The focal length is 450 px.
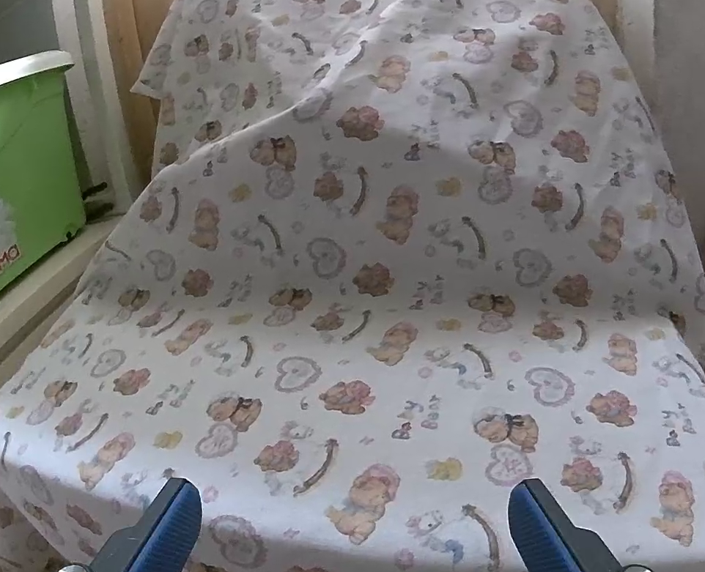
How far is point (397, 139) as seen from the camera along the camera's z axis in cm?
31.8

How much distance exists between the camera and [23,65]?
0.395m

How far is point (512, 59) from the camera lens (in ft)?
1.102

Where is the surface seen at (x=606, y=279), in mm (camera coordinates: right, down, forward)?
(208, -13, 330)

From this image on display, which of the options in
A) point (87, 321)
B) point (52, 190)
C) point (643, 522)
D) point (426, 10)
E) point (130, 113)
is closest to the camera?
point (643, 522)

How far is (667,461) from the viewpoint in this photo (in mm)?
195

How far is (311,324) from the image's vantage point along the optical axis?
0.347 meters

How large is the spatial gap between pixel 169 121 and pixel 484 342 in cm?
47.2

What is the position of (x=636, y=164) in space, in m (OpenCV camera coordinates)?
(0.233, -0.111, 0.313)

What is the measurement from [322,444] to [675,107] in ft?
1.666

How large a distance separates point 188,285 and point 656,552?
1.380 ft

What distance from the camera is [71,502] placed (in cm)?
22.6

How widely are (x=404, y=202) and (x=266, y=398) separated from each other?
0.576 feet

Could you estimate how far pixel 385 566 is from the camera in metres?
0.177

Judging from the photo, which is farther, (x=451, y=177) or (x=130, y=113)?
(x=130, y=113)

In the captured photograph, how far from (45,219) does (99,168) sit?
139mm

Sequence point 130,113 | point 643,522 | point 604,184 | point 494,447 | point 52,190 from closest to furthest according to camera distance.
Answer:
point 643,522
point 494,447
point 604,184
point 52,190
point 130,113

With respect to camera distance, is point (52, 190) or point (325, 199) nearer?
point (325, 199)

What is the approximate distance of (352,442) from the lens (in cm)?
24.0

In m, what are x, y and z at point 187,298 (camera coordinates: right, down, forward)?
(-0.155, 0.008, 0.404)

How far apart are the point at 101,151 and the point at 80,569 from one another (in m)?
0.682

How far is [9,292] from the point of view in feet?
1.475

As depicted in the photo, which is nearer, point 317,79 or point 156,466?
point 156,466
